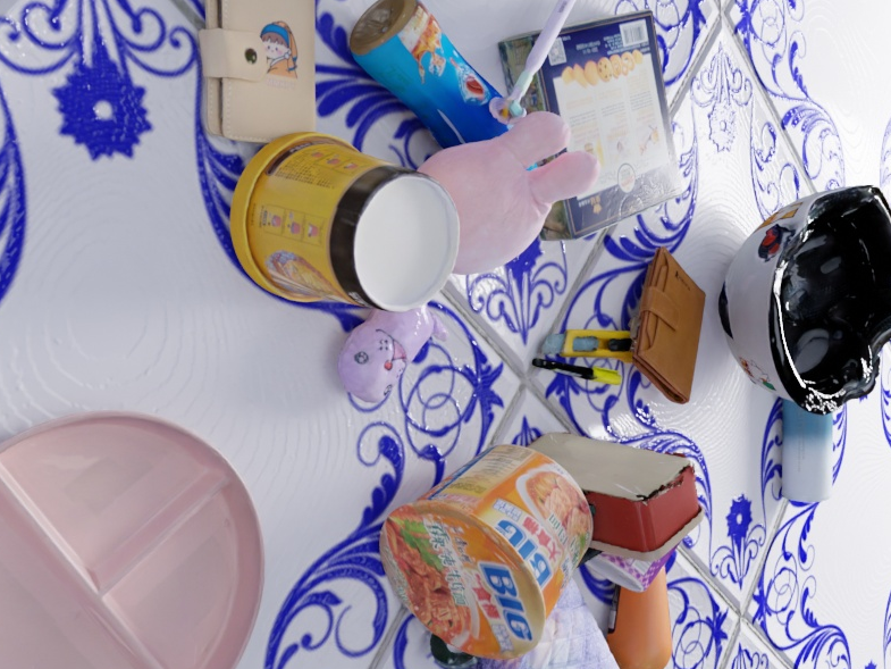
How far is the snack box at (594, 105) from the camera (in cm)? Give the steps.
Opposite edges: (570, 25), (609, 227)
Physical span across the view ≈ 19.1 cm
Apparent span = sqrt((609 - 570)^2 + (227 - 25)^2) = 206 px
Focal length ≈ 1040 px
Depth = focal length * physical span / apparent span = 1040 * 19.1 / 206 = 96.4 cm
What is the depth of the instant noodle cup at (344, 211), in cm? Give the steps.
Opposite edges: (230, 222), (459, 222)
Physical span across the view ≈ 15.6 cm
Apparent span = 459 - 230 = 229 px
Depth = focal length * physical span / apparent span = 1040 * 15.6 / 229 = 70.8 cm
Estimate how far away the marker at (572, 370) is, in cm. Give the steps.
Opposite edges: (532, 363), (621, 379)
Physical span across the view ≈ 8.7 cm
Apparent span = sqrt((621 - 532)^2 + (379 - 363)^2) = 90 px
Depth = focal length * physical span / apparent span = 1040 * 8.7 / 90 = 100.5 cm
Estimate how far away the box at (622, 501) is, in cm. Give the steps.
Opposite edges: (529, 446), (695, 480)
Physical span across the view ≈ 14.7 cm
Apparent span = sqrt((695 - 529)^2 + (480 - 446)^2) = 169 px
Depth = focal length * physical span / apparent span = 1040 * 14.7 / 169 = 90.5 cm
